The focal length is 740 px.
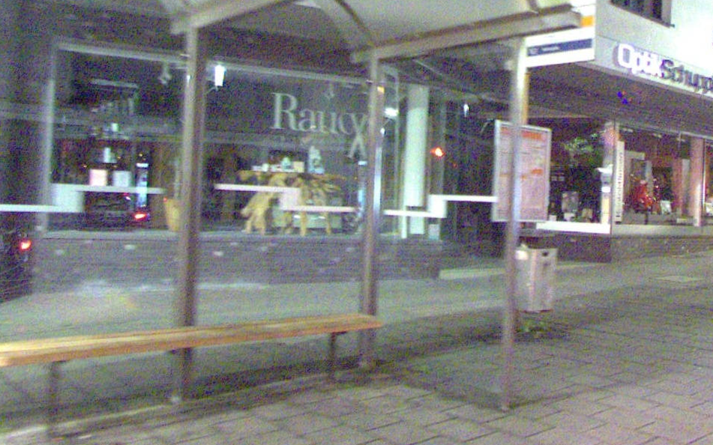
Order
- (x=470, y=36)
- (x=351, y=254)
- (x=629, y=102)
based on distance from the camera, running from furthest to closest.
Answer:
(x=629, y=102) → (x=351, y=254) → (x=470, y=36)

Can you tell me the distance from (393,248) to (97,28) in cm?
454

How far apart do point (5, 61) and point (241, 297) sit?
3.40m

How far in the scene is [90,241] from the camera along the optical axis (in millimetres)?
8531

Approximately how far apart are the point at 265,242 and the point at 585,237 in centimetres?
674

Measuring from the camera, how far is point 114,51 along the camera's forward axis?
353 inches

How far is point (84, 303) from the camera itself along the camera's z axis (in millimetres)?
7680

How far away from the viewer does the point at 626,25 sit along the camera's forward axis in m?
13.1

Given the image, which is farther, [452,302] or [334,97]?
[334,97]

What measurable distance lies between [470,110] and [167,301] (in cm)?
796

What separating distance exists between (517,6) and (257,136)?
42.6 ft

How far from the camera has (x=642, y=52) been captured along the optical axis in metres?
11.2

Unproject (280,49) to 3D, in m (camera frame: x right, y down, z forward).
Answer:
(-0.96, -2.10, 9.27)

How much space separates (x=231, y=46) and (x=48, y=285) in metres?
3.41

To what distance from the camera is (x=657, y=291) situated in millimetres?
9521

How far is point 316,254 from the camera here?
31.6 ft

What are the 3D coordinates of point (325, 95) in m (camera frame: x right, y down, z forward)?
(-0.66, -2.58, 15.57)

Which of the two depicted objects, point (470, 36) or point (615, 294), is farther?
point (615, 294)

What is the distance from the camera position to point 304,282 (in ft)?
30.7

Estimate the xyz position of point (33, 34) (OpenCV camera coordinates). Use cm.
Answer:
(-356, -200, 817)

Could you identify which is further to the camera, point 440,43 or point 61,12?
point 61,12

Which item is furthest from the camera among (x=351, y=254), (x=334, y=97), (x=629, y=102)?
(x=334, y=97)

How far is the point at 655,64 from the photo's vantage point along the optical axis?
37.5 ft
